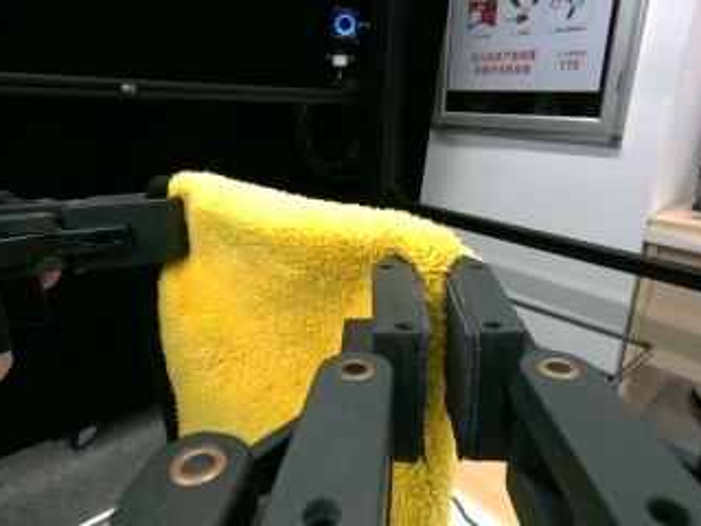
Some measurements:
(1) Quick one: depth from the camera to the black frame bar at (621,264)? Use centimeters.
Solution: Roughly 95.1 cm.
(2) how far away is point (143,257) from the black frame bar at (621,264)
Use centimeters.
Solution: I'd say 100.1 cm.
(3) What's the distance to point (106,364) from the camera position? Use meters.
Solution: Maybe 1.416 m.
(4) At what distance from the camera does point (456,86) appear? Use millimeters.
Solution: Point (456,86) sits about 1482 mm away.
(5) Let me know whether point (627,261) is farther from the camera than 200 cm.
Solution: no
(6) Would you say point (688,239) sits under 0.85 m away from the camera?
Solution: no
